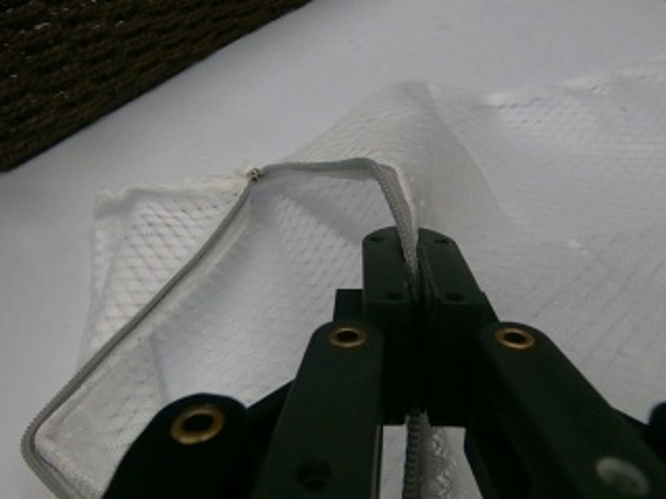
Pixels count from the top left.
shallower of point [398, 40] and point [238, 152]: point [238, 152]
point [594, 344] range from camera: 0.16 m
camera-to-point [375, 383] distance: 0.06 m
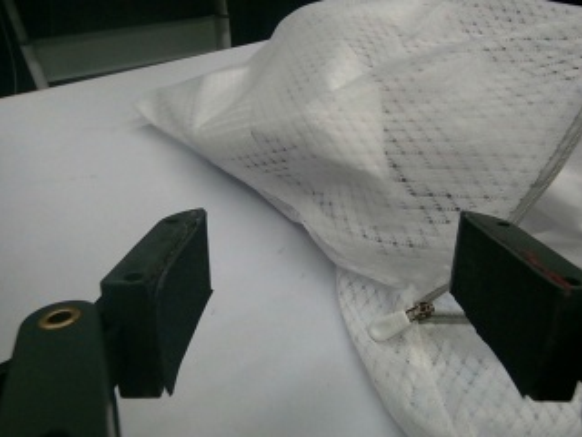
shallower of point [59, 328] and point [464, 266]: point [59, 328]
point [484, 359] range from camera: 0.18 m
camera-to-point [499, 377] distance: 0.17 m
